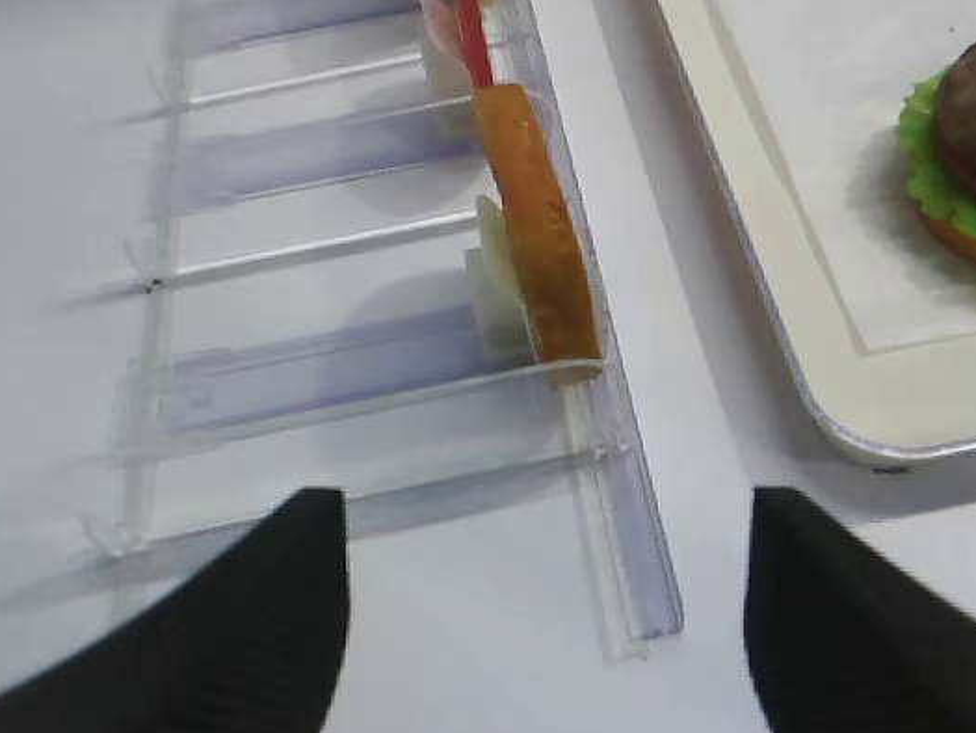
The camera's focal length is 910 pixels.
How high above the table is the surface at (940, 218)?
It's 0.8 inches up.
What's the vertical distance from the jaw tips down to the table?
The drop is 6.5 inches.
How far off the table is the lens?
It's 11.0 inches up.
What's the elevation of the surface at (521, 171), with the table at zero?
It's 3.6 inches up.
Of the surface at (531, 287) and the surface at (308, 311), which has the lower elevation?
It's the surface at (308, 311).
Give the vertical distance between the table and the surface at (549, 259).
It's 3.2 inches up.
